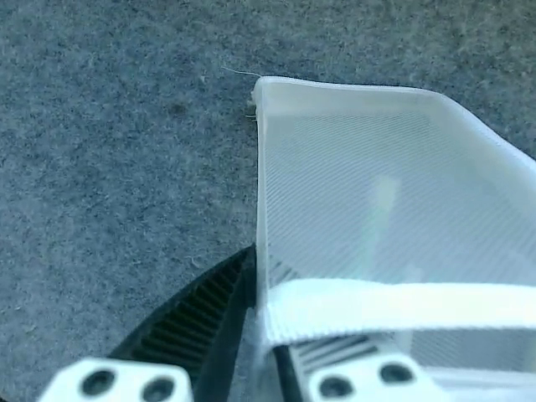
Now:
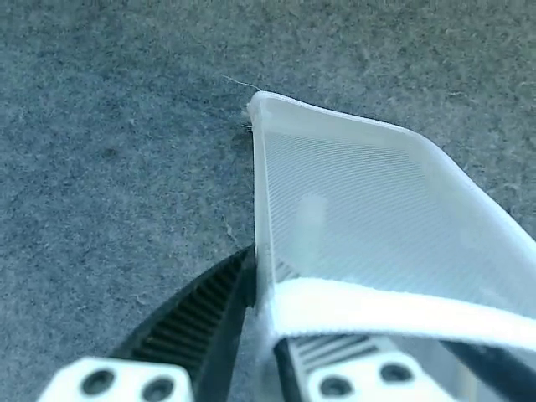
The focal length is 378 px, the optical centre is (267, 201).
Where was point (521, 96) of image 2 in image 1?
out of view
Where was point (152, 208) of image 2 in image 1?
[215, 172]
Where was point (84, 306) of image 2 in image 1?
[138, 262]
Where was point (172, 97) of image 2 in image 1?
[246, 57]
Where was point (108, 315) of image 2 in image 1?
[161, 273]
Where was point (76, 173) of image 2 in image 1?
[141, 127]
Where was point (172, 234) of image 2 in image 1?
[232, 200]
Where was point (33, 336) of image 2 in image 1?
[87, 284]
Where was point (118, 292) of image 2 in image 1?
[173, 252]
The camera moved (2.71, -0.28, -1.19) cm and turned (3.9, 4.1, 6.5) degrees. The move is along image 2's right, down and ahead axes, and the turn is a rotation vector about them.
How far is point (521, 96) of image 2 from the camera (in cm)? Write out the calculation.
Same point in image 1: out of view, so can't triangulate
Depth ≈ 28.9 cm
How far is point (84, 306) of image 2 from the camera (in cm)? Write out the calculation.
Same point in image 1: (138, 262)
Lens distortion: small
Corrected for the turn = (138, 262) rotated by (-3.9, -4.1, -6.5) degrees = (114, 307)
Parallax in x = 114 − 84 = 30 px
Pixels from centre = 114 − 267 = -153 px
Depth = (focal length × move right − pixels from centre × move ahead) ÷ parallax = (378 × 2.71 − (-153) × (-1.19)) ÷ 30 = (1024.38 − 182.07) ÷ 30 = 842.31 ÷ 30 = 28.1 cm
